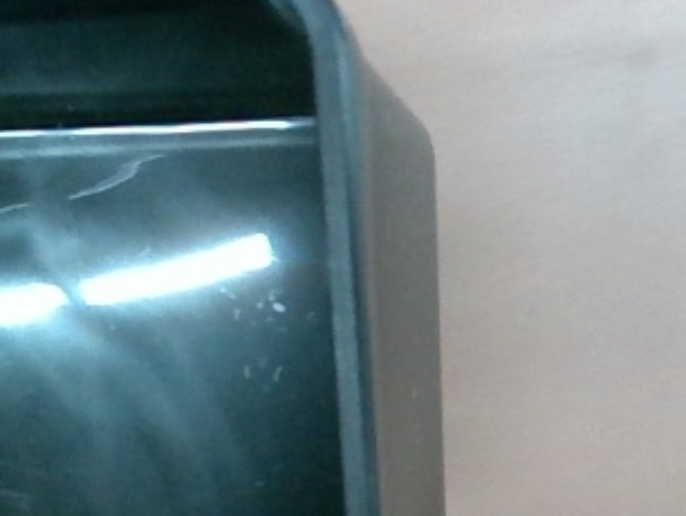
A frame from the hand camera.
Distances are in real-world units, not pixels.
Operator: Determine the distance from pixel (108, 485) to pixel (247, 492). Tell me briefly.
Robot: Roughly 36 mm in a straight line.
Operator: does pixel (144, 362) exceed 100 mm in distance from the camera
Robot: yes
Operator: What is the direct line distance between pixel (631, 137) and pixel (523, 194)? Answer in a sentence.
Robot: It comes to 50 mm.
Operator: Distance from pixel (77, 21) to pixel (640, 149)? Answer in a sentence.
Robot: They're about 286 mm apart.
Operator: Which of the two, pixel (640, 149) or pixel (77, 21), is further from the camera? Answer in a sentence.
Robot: Pixel (640, 149) is further.
